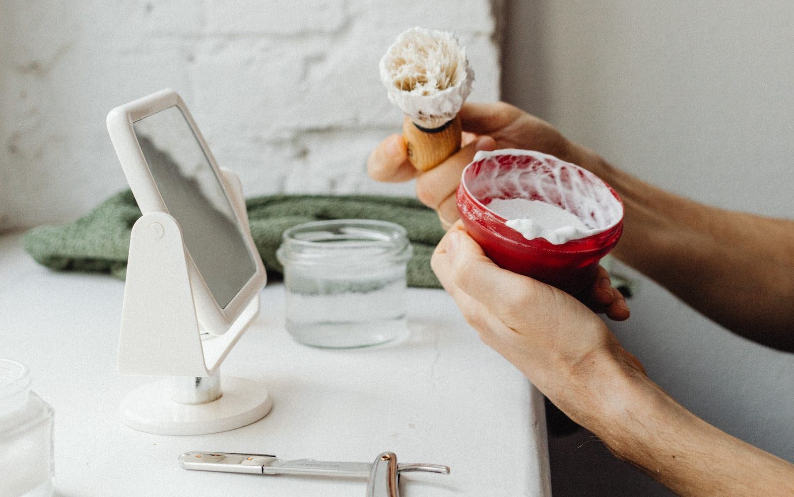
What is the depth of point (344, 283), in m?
0.681
